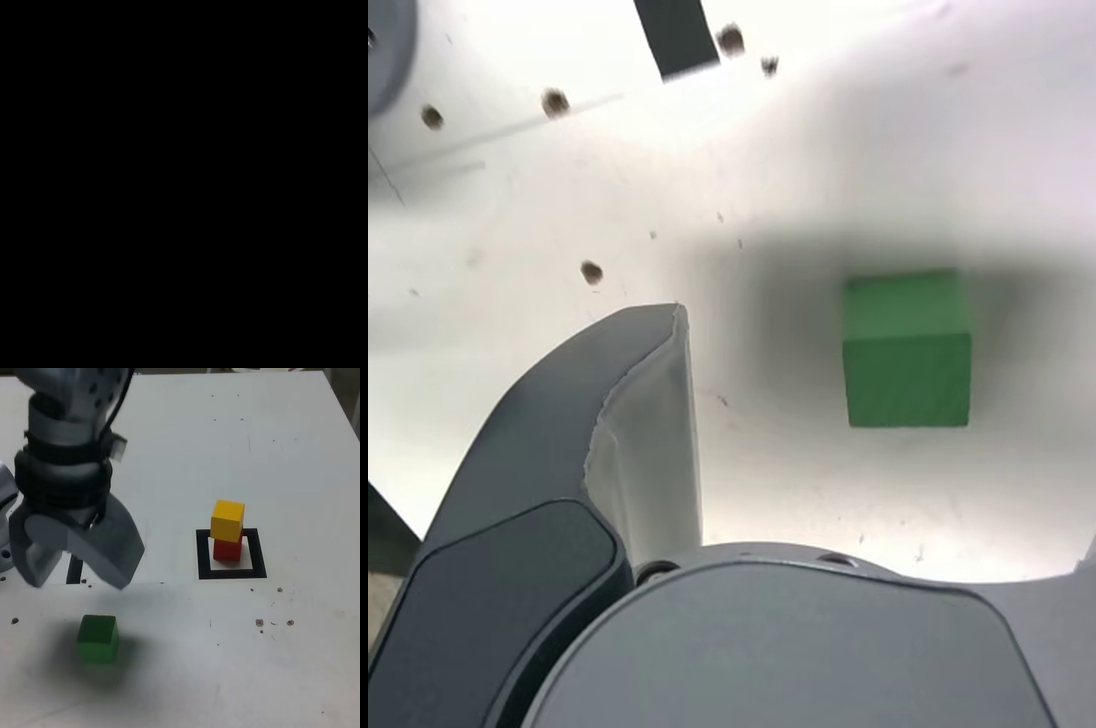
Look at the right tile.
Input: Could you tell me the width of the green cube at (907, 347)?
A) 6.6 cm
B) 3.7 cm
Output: B
